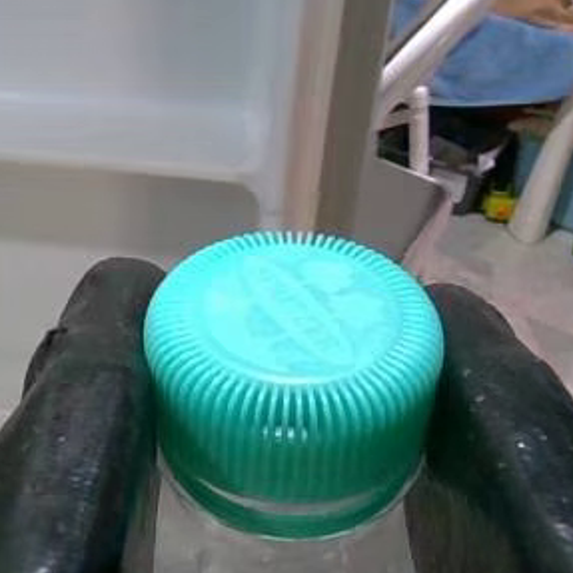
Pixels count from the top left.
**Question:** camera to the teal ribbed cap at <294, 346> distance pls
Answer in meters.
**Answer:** Around 0.076m.

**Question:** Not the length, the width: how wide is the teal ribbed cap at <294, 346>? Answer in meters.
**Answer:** Around 0.027m.

